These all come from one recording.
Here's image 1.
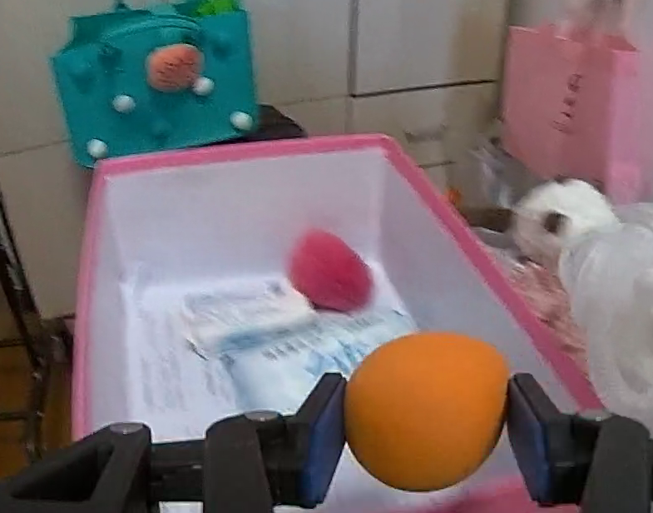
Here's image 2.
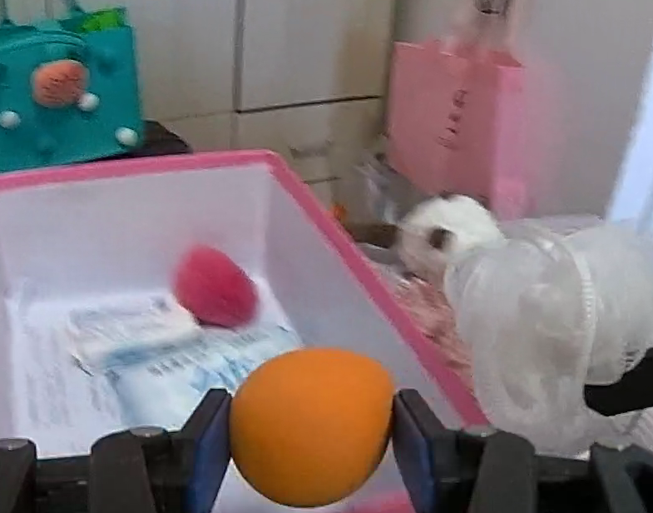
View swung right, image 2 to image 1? no
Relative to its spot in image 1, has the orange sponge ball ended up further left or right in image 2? left
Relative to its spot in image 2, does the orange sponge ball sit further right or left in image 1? right
